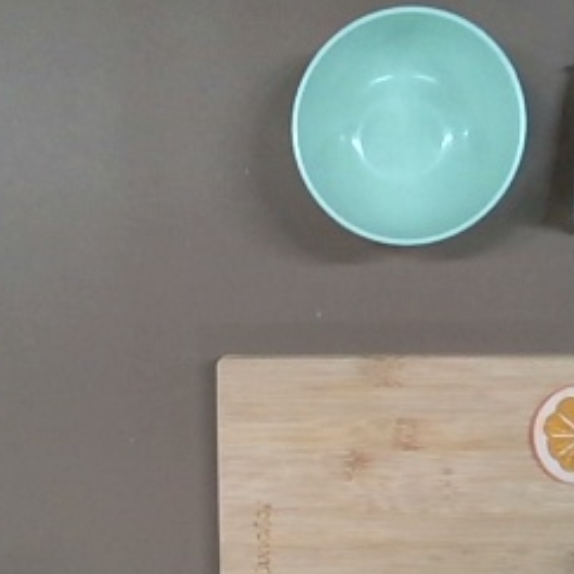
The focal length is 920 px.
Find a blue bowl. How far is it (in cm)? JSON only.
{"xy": [407, 119], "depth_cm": 51.0}
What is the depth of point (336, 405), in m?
0.54
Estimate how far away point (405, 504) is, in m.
0.54
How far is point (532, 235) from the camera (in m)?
0.53
